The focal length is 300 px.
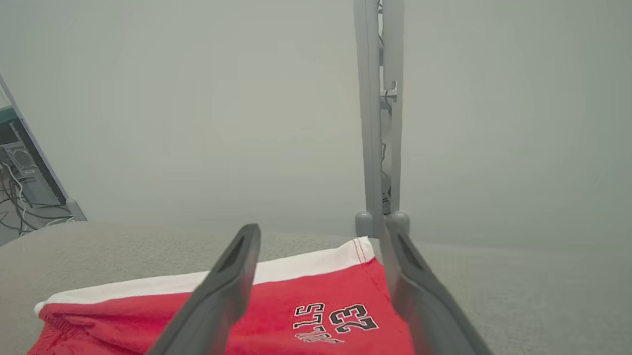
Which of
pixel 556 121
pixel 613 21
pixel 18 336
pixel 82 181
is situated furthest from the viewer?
pixel 82 181

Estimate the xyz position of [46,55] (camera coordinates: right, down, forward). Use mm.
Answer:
(-635, -288, 699)

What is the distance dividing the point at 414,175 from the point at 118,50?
661 mm

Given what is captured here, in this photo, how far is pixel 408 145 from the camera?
0.547 metres

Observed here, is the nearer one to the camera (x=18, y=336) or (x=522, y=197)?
(x=18, y=336)

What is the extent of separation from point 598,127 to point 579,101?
5.0 centimetres

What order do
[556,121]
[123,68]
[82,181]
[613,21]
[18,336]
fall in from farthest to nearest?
[82,181] > [123,68] > [556,121] > [613,21] > [18,336]

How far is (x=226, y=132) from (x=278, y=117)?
128 mm

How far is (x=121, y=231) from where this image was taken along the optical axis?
0.432 meters

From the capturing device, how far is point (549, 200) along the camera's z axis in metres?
0.499

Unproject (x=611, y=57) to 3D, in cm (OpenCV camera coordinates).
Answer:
(40.4, -16.5, 40.2)

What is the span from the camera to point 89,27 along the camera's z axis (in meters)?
0.635

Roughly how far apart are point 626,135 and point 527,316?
0.401m

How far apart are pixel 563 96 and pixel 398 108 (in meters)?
0.238

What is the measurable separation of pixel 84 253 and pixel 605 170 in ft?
2.546

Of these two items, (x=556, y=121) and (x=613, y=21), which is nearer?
(x=613, y=21)

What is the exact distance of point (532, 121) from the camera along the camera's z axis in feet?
1.521

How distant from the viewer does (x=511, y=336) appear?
20.2 cm

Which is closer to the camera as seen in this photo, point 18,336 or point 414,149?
point 18,336

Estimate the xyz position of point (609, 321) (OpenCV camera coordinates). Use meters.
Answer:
(0.221, 0.107, 0.204)

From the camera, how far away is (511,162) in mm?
497

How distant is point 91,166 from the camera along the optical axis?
32.56 inches

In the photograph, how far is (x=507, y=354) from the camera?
18.9 centimetres
